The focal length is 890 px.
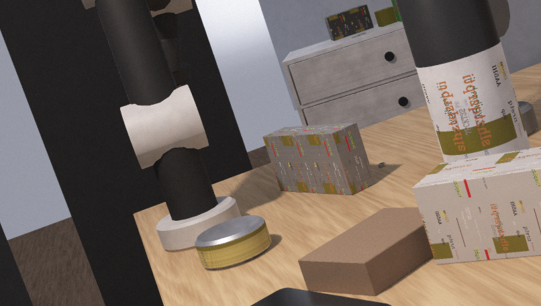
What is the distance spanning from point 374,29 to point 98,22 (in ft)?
2.811

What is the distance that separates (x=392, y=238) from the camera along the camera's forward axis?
2.642ft

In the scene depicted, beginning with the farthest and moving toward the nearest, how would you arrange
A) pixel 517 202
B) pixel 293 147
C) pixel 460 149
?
1. pixel 293 147
2. pixel 460 149
3. pixel 517 202

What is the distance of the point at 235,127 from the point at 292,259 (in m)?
1.380

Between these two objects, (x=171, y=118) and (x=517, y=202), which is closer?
(x=517, y=202)

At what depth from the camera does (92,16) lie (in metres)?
2.210

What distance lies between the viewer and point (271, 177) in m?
1.401

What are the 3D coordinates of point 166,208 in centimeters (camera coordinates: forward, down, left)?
(143.5, 8.9, 16.7)

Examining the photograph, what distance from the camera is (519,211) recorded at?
2.417 ft

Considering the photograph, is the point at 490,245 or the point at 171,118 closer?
the point at 490,245

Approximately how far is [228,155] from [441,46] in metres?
1.478

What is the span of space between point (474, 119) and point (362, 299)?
23.8cm

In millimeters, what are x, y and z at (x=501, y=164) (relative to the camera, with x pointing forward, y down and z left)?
(761, 10, -197)

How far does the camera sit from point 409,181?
43.56 inches

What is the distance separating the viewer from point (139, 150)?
1.116 metres

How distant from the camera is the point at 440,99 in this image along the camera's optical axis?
89.2 centimetres

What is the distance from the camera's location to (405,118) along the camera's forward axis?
1512 mm

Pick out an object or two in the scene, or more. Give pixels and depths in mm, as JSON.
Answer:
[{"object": "box", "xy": [369, 254], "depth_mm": 783}, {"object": "can", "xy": [233, 242], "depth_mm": 987}]
